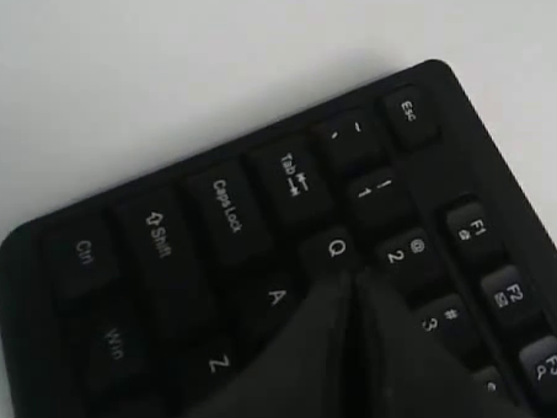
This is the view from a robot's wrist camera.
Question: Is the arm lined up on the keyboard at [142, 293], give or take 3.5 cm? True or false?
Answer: false

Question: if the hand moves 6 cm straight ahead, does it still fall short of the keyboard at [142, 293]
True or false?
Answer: false

